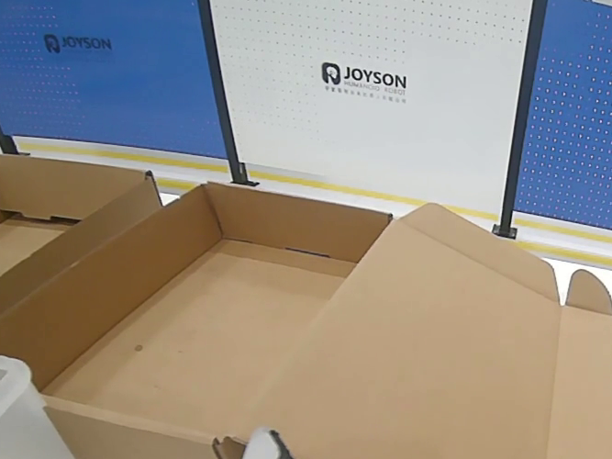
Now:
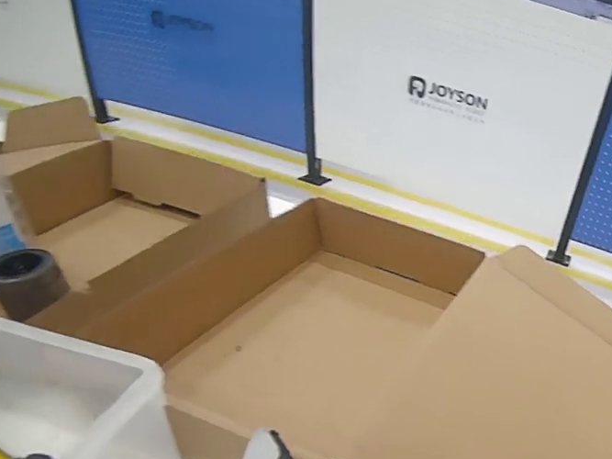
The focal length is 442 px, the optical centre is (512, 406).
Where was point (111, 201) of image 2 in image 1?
[0, 224]
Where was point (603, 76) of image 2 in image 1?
[520, 38]
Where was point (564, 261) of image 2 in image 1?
[511, 234]
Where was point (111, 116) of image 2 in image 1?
[20, 151]
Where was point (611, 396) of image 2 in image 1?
[540, 342]
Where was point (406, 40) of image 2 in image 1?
[312, 27]
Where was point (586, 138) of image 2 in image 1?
[513, 104]
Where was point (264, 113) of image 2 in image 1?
[178, 124]
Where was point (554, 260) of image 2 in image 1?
[499, 233]
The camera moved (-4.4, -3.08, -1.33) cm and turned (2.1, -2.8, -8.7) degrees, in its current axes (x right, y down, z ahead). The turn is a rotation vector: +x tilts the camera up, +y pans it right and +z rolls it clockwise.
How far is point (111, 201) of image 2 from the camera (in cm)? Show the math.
Same point in image 1: (0, 224)
Lens distortion: too large to triangulate
Depth ≈ 50.9 cm
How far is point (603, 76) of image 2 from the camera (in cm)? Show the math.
Same point in image 1: (520, 38)
Lens distortion: too large to triangulate
Depth ≈ 191.9 cm
